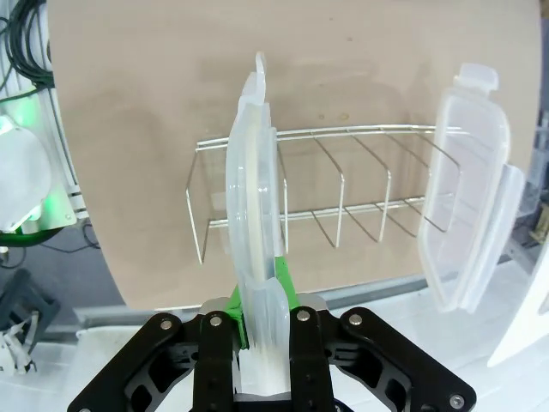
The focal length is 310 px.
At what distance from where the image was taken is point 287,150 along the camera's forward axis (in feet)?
1.01

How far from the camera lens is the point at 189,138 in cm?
28.9

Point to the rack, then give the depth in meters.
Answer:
[343,184], 0.325 meters

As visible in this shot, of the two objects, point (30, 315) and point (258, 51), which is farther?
point (30, 315)

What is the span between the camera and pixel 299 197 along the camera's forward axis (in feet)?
1.09

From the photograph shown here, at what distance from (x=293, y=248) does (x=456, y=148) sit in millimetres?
208

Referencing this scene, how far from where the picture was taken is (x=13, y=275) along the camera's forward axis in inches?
53.66

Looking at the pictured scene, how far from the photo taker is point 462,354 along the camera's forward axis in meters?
1.26

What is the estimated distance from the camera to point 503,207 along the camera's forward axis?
17.2cm

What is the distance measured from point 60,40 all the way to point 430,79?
0.39 metres

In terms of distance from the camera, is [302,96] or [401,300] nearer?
[302,96]

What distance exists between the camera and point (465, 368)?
1.19 metres

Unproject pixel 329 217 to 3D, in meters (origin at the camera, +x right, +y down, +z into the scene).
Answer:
(0.058, 0.007, 0.346)

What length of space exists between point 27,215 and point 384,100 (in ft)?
1.73

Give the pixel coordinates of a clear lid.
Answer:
[250,171]

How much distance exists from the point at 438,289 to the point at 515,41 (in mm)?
320

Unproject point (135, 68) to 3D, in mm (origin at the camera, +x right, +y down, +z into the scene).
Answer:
(-134, -135, 251)

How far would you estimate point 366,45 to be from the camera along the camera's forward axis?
10.49 inches

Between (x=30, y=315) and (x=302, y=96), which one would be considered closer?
(x=302, y=96)
